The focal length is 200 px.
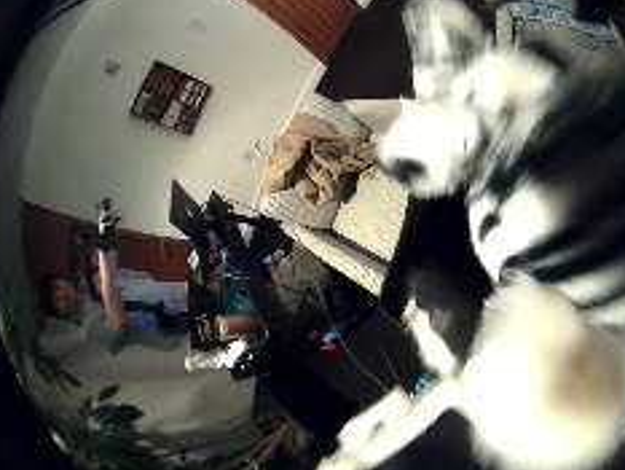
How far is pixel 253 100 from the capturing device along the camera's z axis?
77.63 inches

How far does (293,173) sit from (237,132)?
167.4cm

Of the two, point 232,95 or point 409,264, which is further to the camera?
point 232,95

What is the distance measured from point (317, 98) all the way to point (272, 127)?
5.229ft

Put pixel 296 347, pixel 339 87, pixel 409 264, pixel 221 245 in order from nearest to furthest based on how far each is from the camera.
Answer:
1. pixel 409 264
2. pixel 221 245
3. pixel 296 347
4. pixel 339 87

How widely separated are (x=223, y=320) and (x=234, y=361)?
0.545 ft

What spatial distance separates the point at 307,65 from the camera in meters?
2.08

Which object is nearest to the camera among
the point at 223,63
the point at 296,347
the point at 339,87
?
the point at 296,347

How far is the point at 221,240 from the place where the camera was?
3.134ft

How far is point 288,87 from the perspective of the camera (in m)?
2.11

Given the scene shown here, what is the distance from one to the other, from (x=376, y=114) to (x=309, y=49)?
2172 mm

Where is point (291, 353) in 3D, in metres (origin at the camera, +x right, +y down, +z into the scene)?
(-0.150, 0.706, 1.133)

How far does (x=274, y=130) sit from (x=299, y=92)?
0.59m

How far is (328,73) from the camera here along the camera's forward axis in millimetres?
2116

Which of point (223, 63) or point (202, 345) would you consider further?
point (223, 63)

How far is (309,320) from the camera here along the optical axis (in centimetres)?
80.8

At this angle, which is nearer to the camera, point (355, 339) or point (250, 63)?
point (355, 339)

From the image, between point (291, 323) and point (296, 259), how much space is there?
0.61 m

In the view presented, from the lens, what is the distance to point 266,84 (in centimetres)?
195.9

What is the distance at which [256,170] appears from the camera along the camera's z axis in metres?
2.38

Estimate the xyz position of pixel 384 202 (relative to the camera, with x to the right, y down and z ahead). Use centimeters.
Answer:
(32.7, -14.6, 86.7)

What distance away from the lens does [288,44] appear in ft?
5.95

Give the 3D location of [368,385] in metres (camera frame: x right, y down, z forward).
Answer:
(0.334, 1.039, 1.160)
